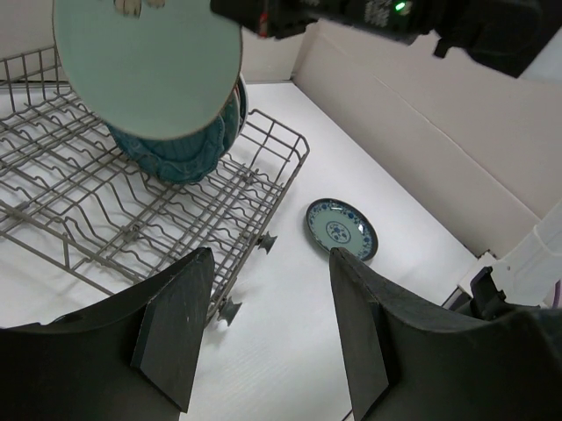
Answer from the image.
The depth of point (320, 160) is 80.1 cm.
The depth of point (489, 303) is 51.1 cm.
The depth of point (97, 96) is 37.1 cm.
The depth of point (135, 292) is 9.4 cm.
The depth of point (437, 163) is 83.7 cm.
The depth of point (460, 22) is 22.7 cm.
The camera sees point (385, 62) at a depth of 85.7 cm.
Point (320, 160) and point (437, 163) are 29.3 cm apart.
